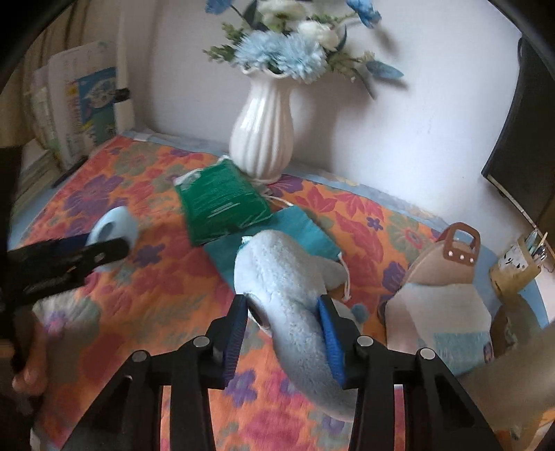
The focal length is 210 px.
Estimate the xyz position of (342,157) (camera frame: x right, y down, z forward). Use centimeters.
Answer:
(12.0, -16.9, 37.5)

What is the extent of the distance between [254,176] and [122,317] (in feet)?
0.826

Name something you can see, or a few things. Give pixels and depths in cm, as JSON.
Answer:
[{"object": "floral cloth", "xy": [146, 298], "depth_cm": 17.1}]

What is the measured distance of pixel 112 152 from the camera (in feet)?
1.009

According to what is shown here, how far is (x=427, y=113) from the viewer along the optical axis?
0.256 meters

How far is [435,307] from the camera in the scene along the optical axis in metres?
0.151

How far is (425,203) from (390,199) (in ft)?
0.327

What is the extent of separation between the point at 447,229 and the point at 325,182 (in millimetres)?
218

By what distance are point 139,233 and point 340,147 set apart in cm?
36.0

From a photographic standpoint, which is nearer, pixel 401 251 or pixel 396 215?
pixel 401 251

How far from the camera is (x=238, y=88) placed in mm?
320

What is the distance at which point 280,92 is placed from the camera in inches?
8.70

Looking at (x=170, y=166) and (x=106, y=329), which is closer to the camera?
(x=106, y=329)

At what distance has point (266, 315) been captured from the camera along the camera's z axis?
0.352 ft

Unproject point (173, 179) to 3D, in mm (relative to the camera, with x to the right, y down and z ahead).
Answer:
(-166, -104, 293)

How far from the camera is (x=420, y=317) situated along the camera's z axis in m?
0.144

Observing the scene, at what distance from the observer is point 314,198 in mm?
313

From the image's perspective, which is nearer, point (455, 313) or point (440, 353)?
point (440, 353)
